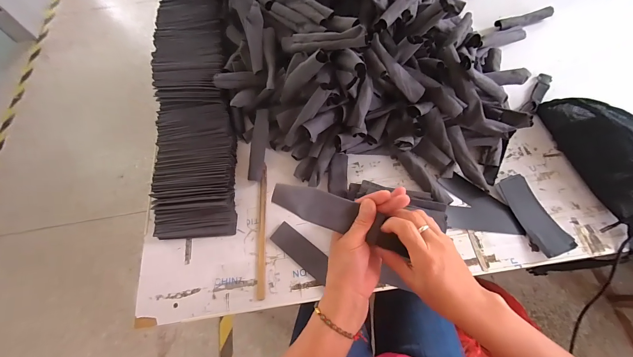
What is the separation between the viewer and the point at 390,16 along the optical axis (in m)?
0.49

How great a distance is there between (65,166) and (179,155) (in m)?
1.56

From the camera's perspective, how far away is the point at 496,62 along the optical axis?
635mm

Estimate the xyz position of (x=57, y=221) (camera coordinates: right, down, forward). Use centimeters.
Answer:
(-140.6, 23.1, 151.2)

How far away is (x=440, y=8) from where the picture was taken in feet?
1.57

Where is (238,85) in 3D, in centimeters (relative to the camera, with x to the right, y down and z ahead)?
(-16.6, -19.7, 58.9)

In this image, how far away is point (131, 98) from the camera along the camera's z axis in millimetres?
1875

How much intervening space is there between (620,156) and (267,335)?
121.0 cm

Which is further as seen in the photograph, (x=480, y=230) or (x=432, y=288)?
(x=480, y=230)

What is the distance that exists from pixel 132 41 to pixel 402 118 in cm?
225.2

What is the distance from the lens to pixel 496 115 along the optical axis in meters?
0.56

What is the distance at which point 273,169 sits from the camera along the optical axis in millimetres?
596

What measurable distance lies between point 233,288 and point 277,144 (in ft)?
0.99

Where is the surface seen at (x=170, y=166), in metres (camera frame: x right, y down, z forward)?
(-0.298, -0.025, 0.566)

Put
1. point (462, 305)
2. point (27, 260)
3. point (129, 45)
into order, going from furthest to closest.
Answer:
point (129, 45), point (27, 260), point (462, 305)

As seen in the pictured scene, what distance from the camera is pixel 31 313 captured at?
1.36 m

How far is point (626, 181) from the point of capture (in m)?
0.51

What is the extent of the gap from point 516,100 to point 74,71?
2.36 metres

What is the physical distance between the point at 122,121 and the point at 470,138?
80.05 inches

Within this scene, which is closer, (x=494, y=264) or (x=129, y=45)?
(x=494, y=264)

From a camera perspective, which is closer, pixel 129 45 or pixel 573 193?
pixel 573 193

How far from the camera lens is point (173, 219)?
1.796 feet

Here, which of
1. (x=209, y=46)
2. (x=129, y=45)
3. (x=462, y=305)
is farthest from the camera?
(x=129, y=45)
